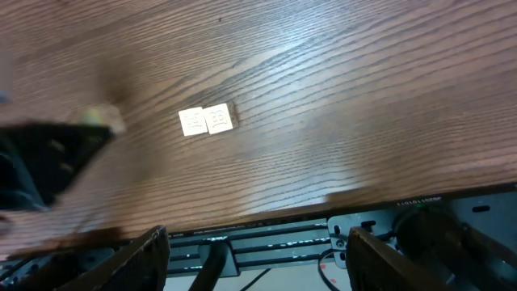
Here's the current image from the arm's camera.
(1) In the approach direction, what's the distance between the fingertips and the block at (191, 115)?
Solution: 8.7 in
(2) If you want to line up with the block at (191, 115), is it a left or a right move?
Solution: left
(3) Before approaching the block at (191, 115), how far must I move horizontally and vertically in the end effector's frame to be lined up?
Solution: left: 3.1 in, then down: 1.0 in
